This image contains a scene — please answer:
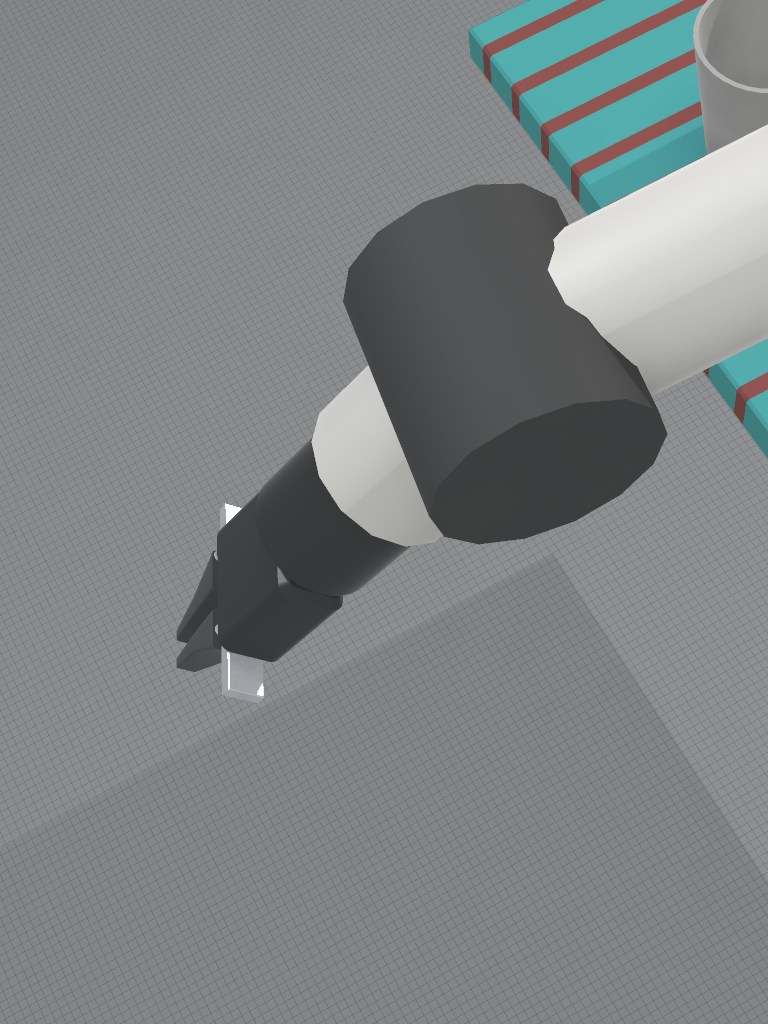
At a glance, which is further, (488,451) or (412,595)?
(412,595)

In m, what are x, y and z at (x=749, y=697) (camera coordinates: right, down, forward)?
(0.366, 0.186, 1.862)

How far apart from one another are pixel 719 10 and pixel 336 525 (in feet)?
1.810

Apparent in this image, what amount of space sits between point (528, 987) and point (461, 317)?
1.279 m

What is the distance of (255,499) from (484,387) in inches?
6.80

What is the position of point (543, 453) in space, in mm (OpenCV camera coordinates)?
(50, -19, 589)

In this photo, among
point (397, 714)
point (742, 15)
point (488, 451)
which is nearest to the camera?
point (488, 451)

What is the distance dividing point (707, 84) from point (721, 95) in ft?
0.038

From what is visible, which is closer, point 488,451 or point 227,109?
point 488,451

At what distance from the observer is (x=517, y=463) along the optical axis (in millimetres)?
589

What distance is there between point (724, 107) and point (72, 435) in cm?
115.8

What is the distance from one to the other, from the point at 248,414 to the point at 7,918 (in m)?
0.601

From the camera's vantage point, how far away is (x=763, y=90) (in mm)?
1034

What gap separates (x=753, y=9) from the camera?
108.6 centimetres

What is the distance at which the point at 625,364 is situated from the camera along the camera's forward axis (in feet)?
1.940

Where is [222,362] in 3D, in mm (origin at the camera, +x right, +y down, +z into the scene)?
(-182, -169, 2100)

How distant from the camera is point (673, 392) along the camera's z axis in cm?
202.7

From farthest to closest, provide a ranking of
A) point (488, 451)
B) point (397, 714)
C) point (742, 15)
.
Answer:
point (397, 714), point (742, 15), point (488, 451)

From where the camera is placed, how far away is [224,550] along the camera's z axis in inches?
29.01

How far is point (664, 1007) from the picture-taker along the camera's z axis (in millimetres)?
1734

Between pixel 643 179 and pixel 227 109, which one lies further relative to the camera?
pixel 227 109

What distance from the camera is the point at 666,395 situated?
2026 mm

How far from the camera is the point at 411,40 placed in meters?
2.284
